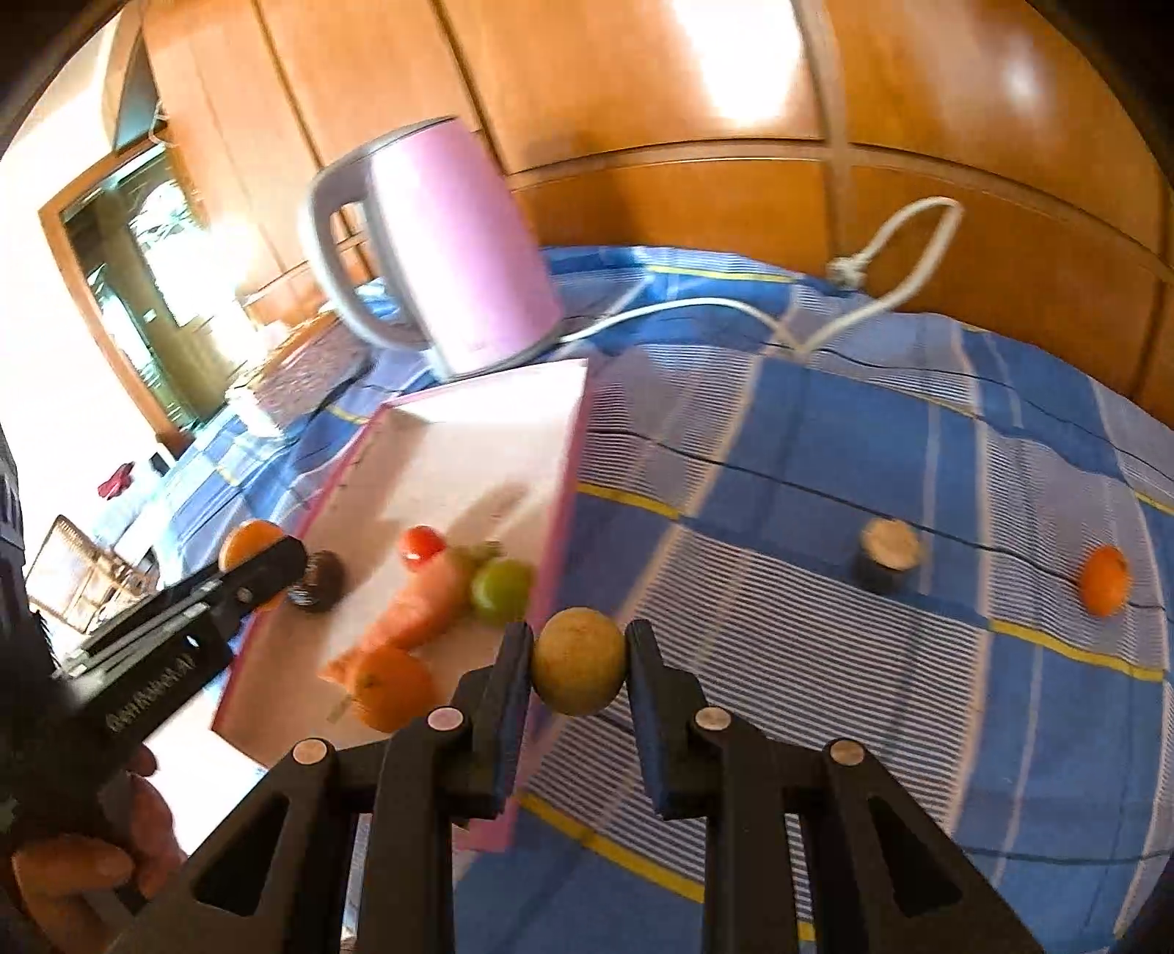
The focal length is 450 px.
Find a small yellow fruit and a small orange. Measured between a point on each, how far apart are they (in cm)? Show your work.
Small yellow fruit: at (580, 654), depth ≈ 10.4 cm
Small orange: at (250, 538), depth ≈ 16.2 cm
Gap in the image plane ≈ 14.8 cm
Depth gap = 16.2 − 10.4 = 5.8 cm
Total distance = √(gap in the image plane² + depth gap²) = √(14.8² + 5.8²) = 15.9 cm
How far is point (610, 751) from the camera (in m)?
0.163
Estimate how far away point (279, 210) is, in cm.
64.9
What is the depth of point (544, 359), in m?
0.380
